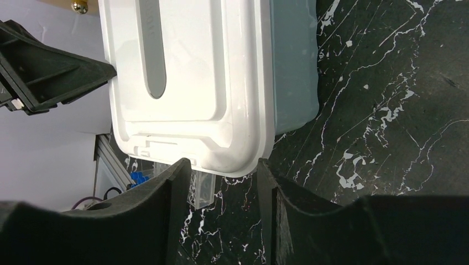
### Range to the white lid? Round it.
17 centimeters

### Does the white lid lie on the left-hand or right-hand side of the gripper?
Left

